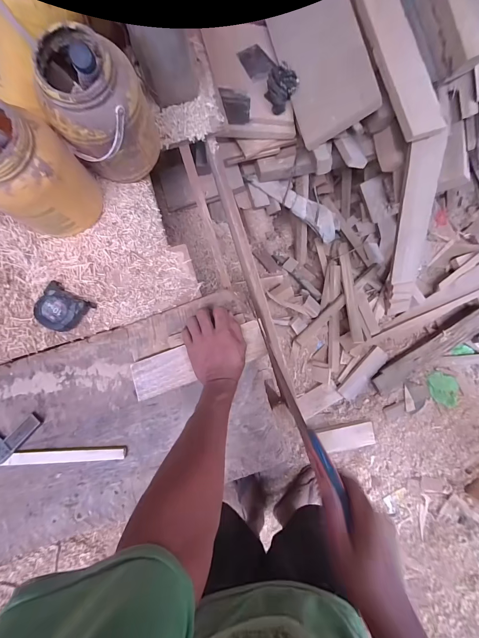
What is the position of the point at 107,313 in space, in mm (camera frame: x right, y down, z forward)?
(-279, -12, 585)

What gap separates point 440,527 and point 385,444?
0.426 metres

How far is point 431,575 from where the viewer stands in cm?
119.9

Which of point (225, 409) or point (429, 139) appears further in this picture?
point (429, 139)

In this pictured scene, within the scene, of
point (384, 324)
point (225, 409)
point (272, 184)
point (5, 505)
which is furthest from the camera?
point (384, 324)

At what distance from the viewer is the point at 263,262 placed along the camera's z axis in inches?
43.44

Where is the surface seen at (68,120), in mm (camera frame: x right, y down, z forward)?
(-260, -301, 420)

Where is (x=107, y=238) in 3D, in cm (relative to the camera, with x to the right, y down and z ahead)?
(-28.0, -17.1, 58.5)

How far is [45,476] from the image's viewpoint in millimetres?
531

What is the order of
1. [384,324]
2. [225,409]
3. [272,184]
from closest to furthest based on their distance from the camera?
[225,409]
[272,184]
[384,324]

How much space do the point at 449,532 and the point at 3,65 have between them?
2031 mm

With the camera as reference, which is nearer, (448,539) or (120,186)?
(120,186)

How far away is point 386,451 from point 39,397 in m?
1.328

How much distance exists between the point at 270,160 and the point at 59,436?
0.930 m

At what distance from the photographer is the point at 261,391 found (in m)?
0.559

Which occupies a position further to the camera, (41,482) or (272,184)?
(272,184)

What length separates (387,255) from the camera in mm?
1185

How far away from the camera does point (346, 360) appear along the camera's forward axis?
3.776ft

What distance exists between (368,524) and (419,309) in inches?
41.61

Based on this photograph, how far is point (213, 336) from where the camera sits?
1.610 ft

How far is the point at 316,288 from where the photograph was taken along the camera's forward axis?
1.175 metres

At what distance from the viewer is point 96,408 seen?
0.541m

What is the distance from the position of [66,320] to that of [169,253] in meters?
0.248
